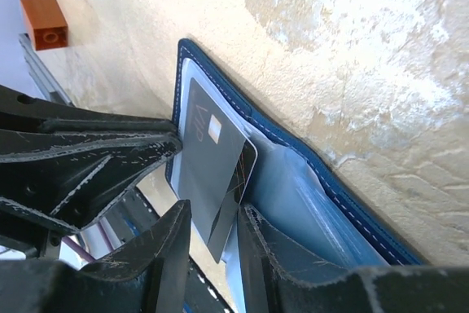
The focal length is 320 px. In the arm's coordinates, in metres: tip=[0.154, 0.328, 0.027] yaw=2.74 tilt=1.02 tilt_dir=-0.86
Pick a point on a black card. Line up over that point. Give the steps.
Black card: at (206, 160)
Going straight down, the gripper lands at: (219, 204)
Offset right in the image ≈ -0.012 m
Offset up in the image ≈ 0.019 m
Image right, in the arm's axes = (cos(yaw), sin(yaw)) = (cos(2.74), sin(2.74)) = (-0.920, 0.391)
Image up, in the arm's axes = (-sin(yaw), cos(yaw)) = (-0.391, -0.920)
Move = offset right · image right + offset up · image up = -0.012 · (-0.920, 0.391) + 0.019 · (-0.391, -0.920) = (0.004, -0.022) m
Target = tip + move = (0.154, 0.328) + (0.004, -0.022) = (0.158, 0.306) m
Length of the move = √(0.004² + (-0.022)²) = 0.022 m
Lined up before the move (within 0.02 m)? 0.022 ≥ 0.02, so no
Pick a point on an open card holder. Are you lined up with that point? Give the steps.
Open card holder: at (317, 209)
Going straight down, the gripper lands at: (219, 204)
Offset right in the image ≈ 0.052 m
Offset up in the image ≈ 0.028 m
Image right, in the arm's axes = (cos(yaw), sin(yaw)) = (cos(2.74), sin(2.74)) = (-0.920, 0.391)
Image up, in the arm's axes = (-sin(yaw), cos(yaw)) = (-0.391, -0.920)
Move = offset right · image right + offset up · image up = 0.052 · (-0.920, 0.391) + 0.028 · (-0.391, -0.920) = (-0.059, -0.005) m
Target = tip + move = (0.154, 0.328) + (-0.059, -0.005) = (0.095, 0.323) m
Length of the move = √((-0.059)² + (-0.005)²) = 0.059 m
Lined up (within 0.02 m)? 0.059 ≥ 0.02, so no
